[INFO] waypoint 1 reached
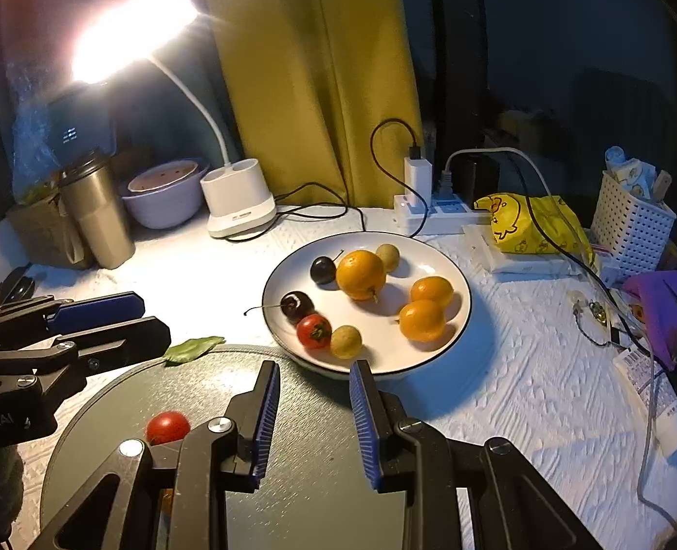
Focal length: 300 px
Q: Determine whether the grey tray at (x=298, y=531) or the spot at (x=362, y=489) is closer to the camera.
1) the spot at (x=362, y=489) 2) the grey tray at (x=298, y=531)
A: 2
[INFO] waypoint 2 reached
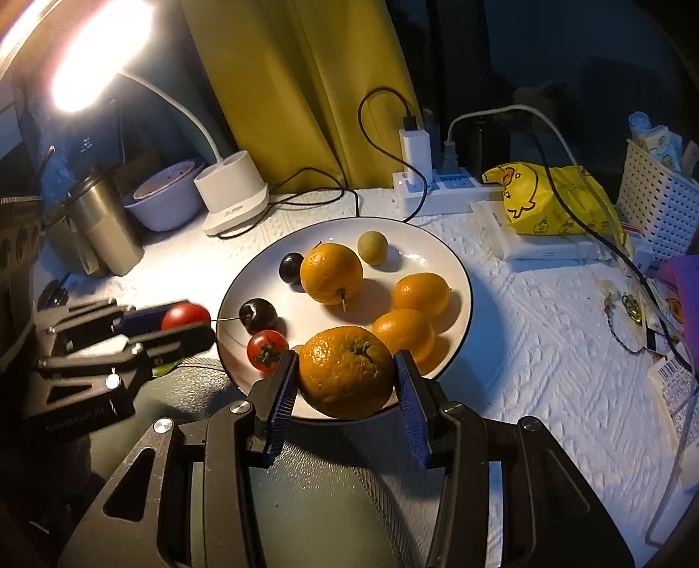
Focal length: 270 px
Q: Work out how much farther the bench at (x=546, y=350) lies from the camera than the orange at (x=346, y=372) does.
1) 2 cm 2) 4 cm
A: 2
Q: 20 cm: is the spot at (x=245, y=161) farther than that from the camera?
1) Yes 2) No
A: 1
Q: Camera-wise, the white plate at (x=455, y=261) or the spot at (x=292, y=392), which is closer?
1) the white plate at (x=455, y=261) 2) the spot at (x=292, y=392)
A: 2
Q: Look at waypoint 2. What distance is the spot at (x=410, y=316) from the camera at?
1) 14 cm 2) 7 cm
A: 1
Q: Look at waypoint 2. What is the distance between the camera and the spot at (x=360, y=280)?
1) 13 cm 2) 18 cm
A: 2
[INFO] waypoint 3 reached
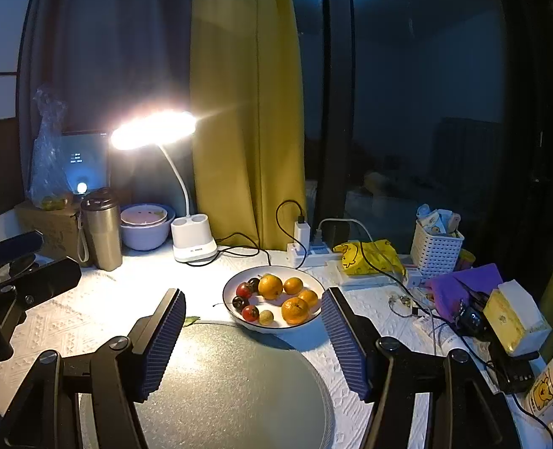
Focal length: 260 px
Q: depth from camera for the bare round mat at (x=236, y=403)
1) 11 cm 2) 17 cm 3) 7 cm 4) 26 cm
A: 4
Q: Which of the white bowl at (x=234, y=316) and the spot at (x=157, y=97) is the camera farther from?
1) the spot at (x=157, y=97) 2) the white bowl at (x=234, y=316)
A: 1
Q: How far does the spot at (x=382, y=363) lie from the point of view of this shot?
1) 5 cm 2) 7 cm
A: 2
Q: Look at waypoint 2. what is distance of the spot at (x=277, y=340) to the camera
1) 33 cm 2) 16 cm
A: 2
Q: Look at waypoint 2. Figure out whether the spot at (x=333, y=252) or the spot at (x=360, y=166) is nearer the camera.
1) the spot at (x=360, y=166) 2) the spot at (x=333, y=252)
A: 2
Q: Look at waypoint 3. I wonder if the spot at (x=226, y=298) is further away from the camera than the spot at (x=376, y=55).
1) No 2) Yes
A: 1
